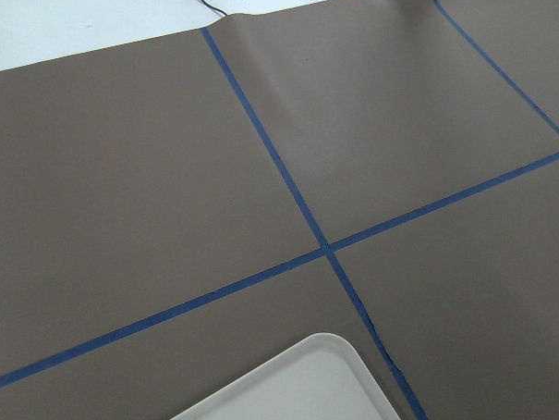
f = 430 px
the spot at pixel x=250, y=80 camera distance	603 mm.
the spot at pixel x=359, y=355 camera distance	423 mm.
the spot at pixel x=139, y=325 camera distance	418 mm.
the spot at pixel x=303, y=226 camera distance	493 mm.
the spot at pixel x=358, y=320 camera distance	442 mm.
the spot at pixel x=190, y=87 camera distance	585 mm.
the spot at pixel x=331, y=285 camera range	459 mm.
